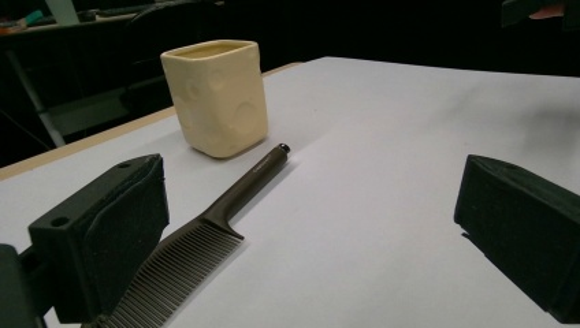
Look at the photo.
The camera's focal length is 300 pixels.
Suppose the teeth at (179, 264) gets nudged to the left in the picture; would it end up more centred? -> No
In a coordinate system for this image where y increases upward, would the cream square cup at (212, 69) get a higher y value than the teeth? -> Yes
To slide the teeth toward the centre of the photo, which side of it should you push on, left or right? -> Left
